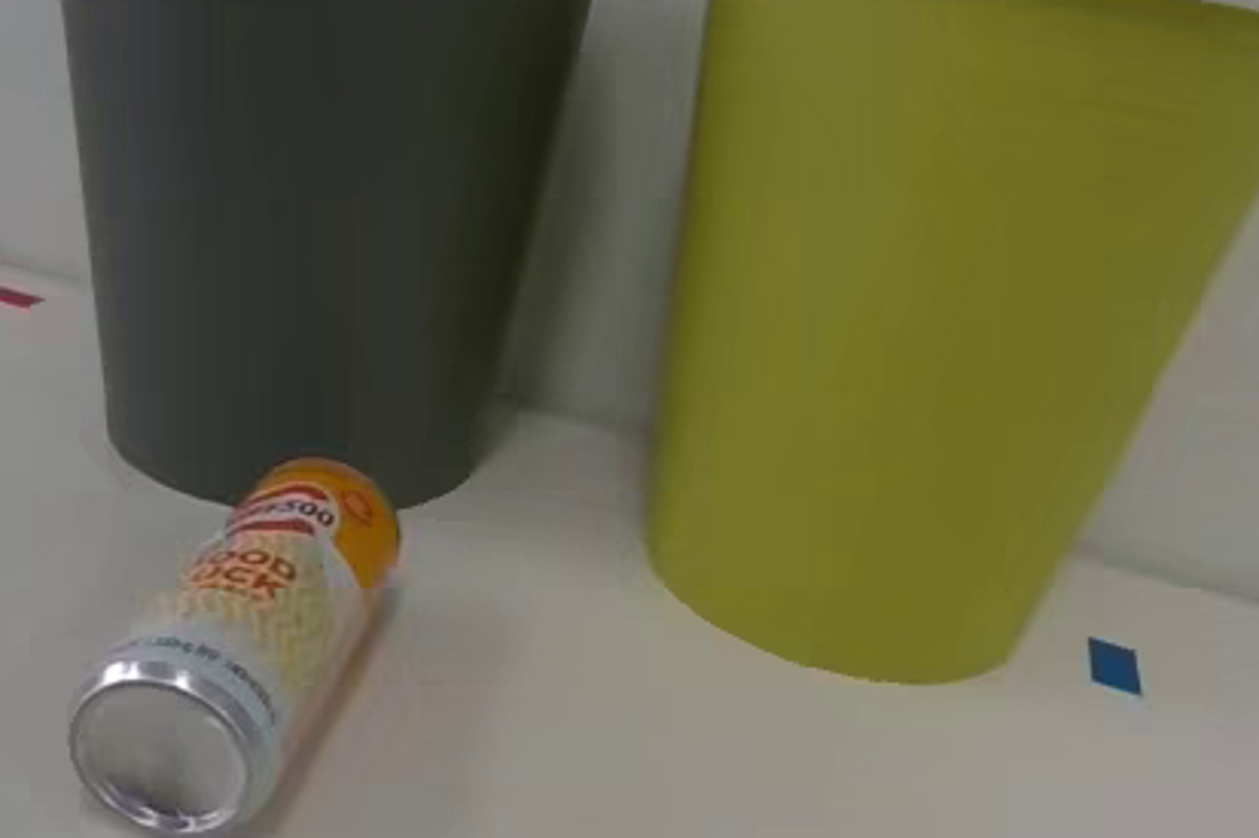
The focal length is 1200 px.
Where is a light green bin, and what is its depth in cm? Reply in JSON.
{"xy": [955, 291], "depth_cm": 34.9}
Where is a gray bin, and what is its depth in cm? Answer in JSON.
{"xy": [315, 135], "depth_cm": 38.2}
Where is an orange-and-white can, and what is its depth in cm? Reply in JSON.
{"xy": [236, 644], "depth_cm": 29.4}
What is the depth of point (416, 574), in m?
0.44
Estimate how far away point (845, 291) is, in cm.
36.2
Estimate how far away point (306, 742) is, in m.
0.35
